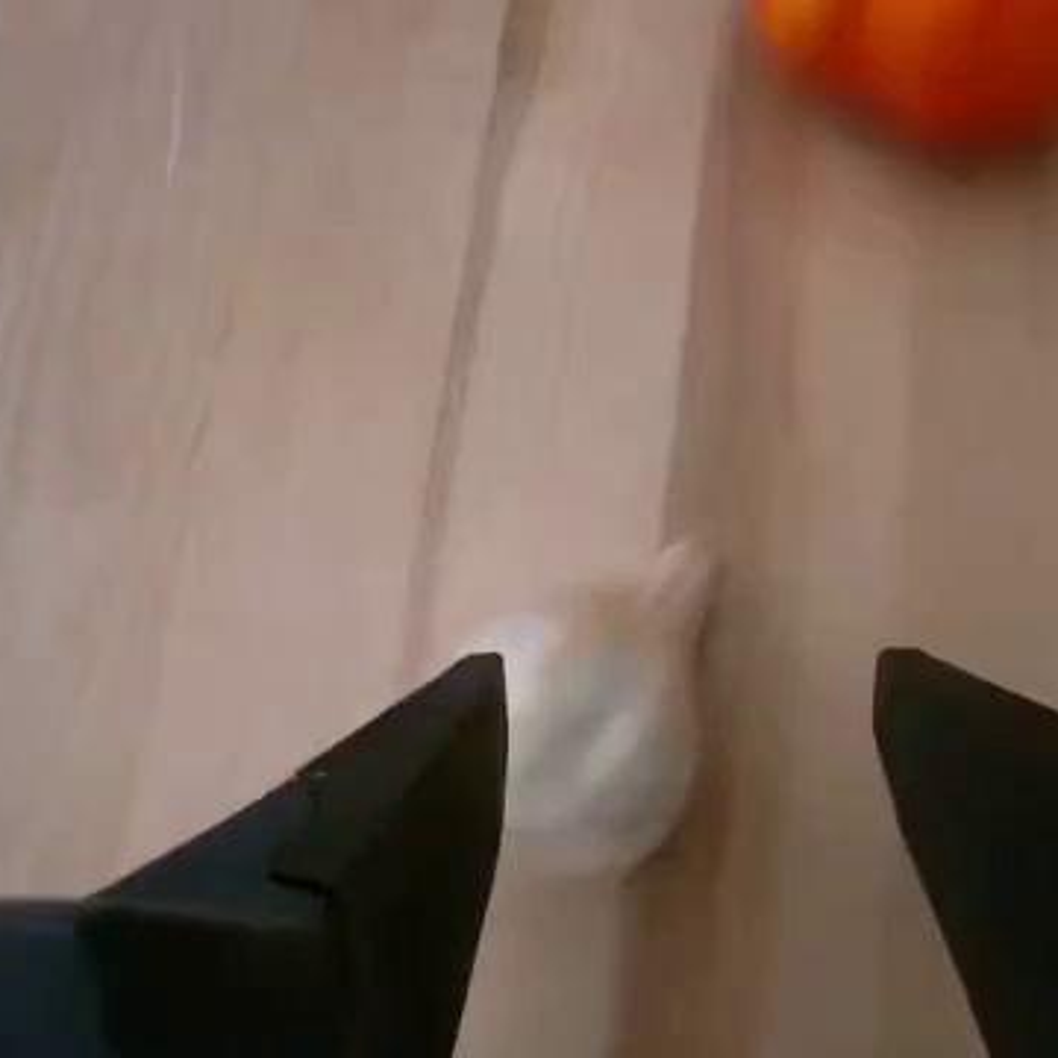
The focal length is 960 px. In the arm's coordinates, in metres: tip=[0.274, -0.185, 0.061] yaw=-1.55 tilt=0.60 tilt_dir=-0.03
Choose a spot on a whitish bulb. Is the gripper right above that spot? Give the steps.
Whitish bulb: pixel (601, 715)
Going straight down, the gripper lands at: (662, 720)
Gap right in the picture ≈ -0.009 m
Gap up in the picture ≈ 0.000 m
Picture right, in the arm's axes = (cos(yaw), sin(yaw)) = (cos(-1.55), sin(-1.55)) = (0.021, -1.000)
Picture up, in the arm's axes = (-sin(yaw), cos(yaw)) = (1.000, 0.021)
Move = gap right · picture right + gap up · picture up = -0.009 · (0.021, -1.000) + 0.000 · (1.000, 0.021) = (0.000, 0.009) m
New position = tip + move = (0.274, -0.185) + (0.000, 0.009) = (0.274, -0.176) m
Distance to move = √(0.000² + 0.009²) = 0.009 m
Lined up (within 0.02 m)? 0.009 < 0.02, so yes
